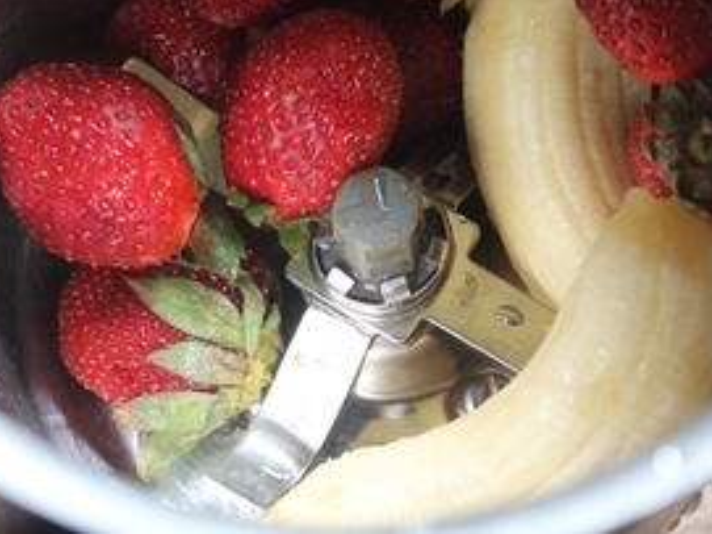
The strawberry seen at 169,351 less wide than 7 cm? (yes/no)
Yes
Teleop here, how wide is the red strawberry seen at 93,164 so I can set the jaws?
I'd estimate 3.1 cm.
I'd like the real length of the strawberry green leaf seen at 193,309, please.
Maybe 2.2 cm.
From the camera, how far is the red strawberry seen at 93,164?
36.1 cm or so.
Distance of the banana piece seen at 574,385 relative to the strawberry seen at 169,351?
About 7.3 cm.
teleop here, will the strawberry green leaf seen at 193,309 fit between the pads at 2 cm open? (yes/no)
Yes
